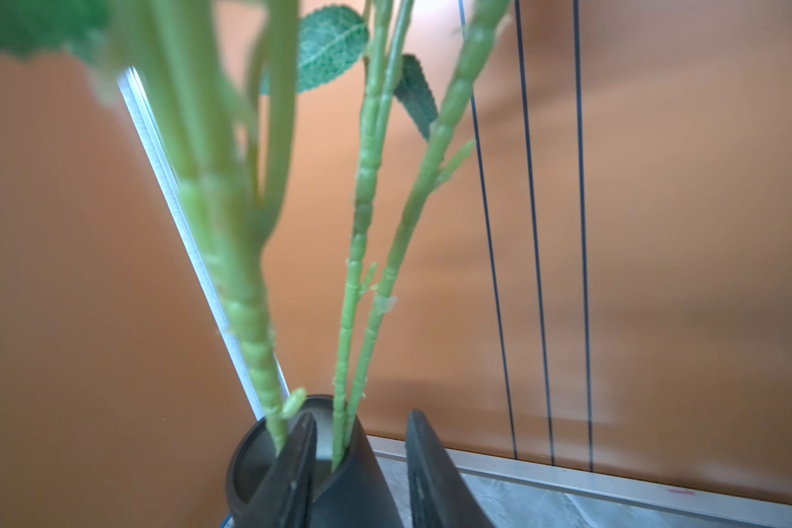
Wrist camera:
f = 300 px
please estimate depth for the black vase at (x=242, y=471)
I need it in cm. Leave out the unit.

15.4

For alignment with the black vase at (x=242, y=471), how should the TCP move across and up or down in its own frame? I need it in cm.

6.3 to the left / 7.4 down

